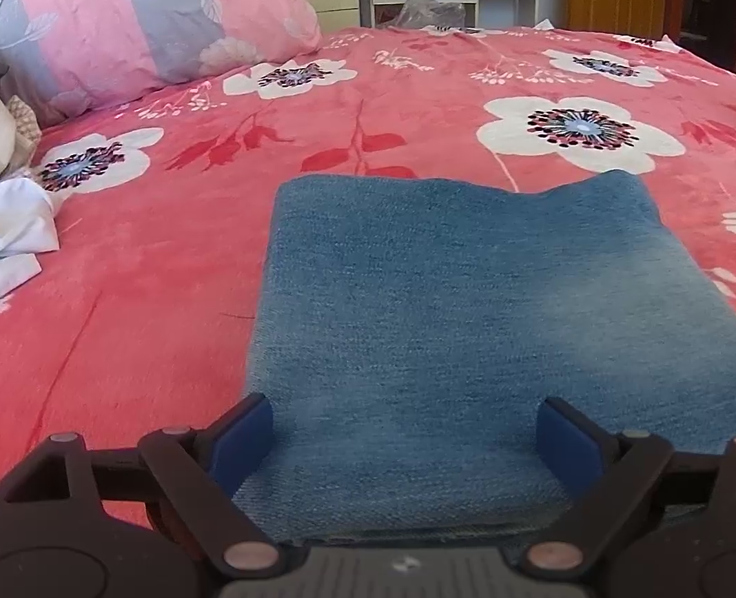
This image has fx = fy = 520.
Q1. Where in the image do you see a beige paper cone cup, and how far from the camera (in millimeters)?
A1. I can't see the beige paper cone cup here.

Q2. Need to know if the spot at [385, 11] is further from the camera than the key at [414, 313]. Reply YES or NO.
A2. No key in view, so I can't say.

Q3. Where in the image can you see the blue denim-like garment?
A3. [468, 324]

